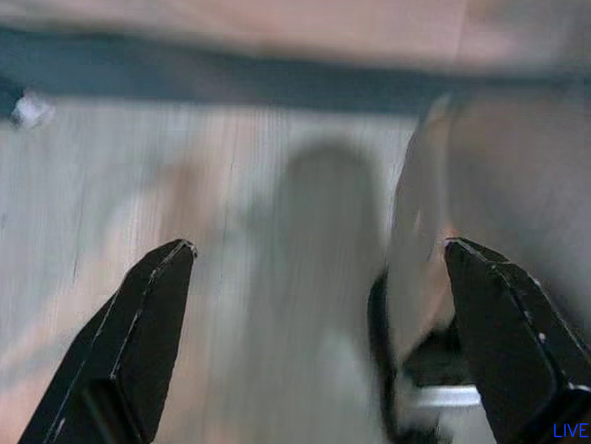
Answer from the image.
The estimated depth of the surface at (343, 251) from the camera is 0.493 m.
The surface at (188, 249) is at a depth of 0.109 m.
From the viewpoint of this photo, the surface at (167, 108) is 0.518 m away.
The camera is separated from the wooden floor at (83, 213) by 0.524 m.
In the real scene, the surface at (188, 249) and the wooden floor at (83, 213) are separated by 0.479 m, point to point.
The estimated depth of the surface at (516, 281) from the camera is 0.084 m.
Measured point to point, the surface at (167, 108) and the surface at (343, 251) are 0.282 m apart.
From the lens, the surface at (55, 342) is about 0.518 m away.
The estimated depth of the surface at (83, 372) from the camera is 0.068 m.
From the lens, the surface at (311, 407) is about 0.485 m away.
